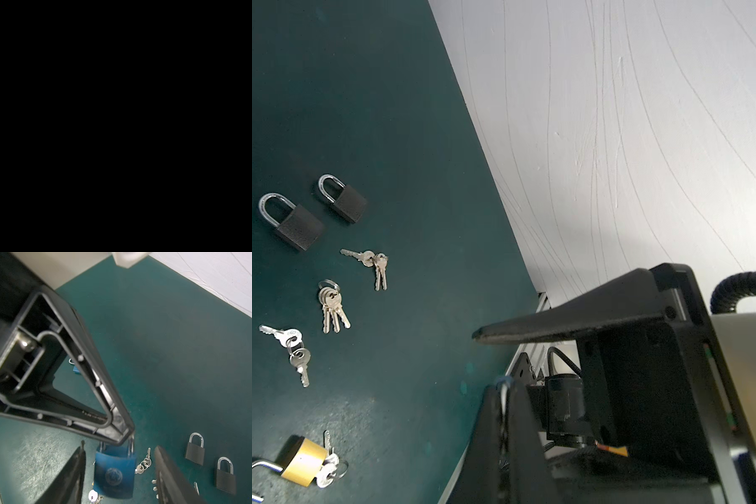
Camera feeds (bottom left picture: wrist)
Please report the distance between the lens and the blue padlock at column 115, row 472. A rough figure will do. Tell me briefly. Approximately 0.08m.
